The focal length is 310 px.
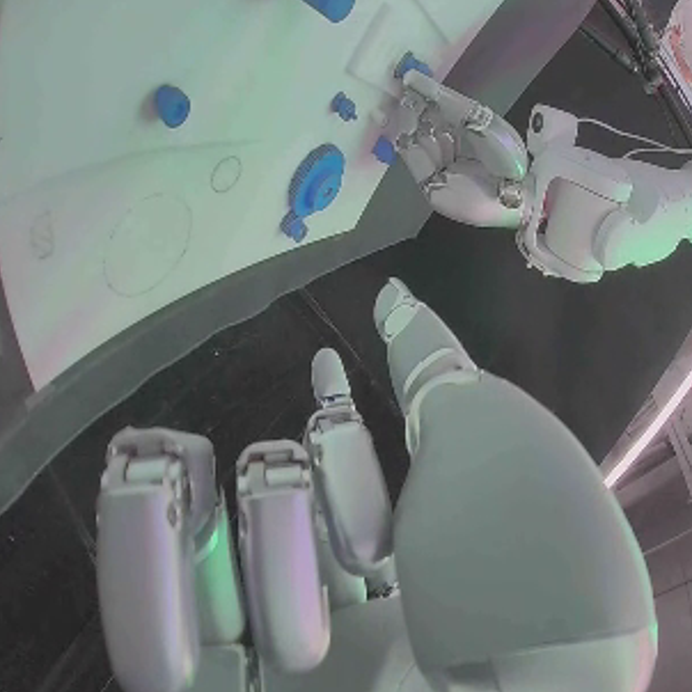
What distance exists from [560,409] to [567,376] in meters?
0.10

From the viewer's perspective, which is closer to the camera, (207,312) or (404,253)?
(207,312)

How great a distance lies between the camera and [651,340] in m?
0.84

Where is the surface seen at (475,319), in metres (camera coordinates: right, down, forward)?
(0.445, -0.083, 1.015)

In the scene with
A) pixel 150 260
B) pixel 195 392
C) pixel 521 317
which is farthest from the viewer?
pixel 521 317

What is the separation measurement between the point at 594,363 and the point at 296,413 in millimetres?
1084

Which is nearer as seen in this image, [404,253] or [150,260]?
[150,260]

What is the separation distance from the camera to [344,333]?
111.5cm

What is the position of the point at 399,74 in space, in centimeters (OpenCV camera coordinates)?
(3.7, -19.9, 24.5)

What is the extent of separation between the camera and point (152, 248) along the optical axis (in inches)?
7.40

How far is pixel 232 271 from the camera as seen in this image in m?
0.29

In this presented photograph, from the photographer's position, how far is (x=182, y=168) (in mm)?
169

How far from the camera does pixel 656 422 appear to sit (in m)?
1.41

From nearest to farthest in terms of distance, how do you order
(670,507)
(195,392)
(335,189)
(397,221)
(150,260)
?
(150,260) → (335,189) → (397,221) → (195,392) → (670,507)

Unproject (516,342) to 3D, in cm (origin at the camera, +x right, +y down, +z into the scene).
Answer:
(60.0, -2.5, 98.8)

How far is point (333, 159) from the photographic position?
269 mm

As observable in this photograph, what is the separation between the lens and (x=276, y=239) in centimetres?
31.6

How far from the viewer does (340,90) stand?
22.7 cm

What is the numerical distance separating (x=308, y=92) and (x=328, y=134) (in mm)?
57

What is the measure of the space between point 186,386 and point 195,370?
1.68 inches

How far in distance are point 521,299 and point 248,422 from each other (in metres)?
0.93

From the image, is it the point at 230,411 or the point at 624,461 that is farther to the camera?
the point at 624,461

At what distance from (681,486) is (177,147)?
10.281 feet
